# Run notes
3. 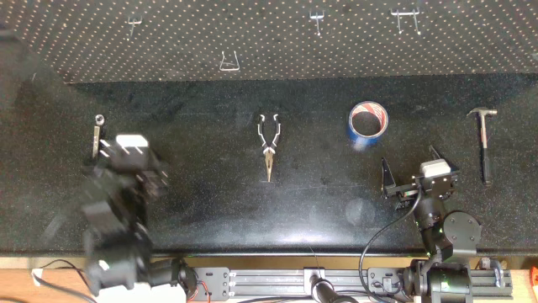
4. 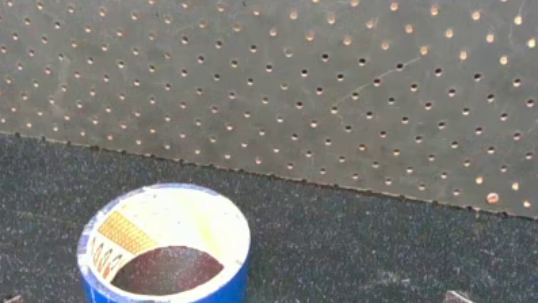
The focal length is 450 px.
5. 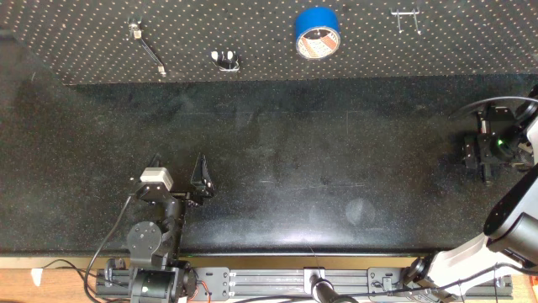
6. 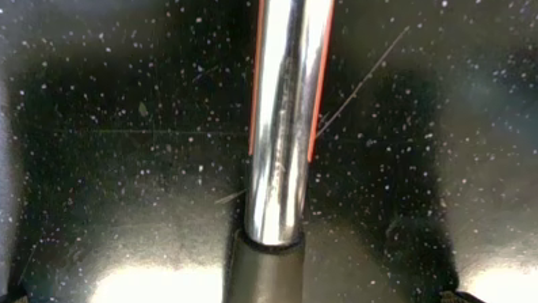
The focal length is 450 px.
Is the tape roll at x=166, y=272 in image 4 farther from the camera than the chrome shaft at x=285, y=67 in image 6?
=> Yes
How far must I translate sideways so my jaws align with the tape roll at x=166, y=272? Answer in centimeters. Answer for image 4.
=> Left: 4.6 centimetres
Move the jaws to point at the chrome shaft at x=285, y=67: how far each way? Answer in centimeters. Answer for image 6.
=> Right: 0.8 centimetres / up: 5.4 centimetres
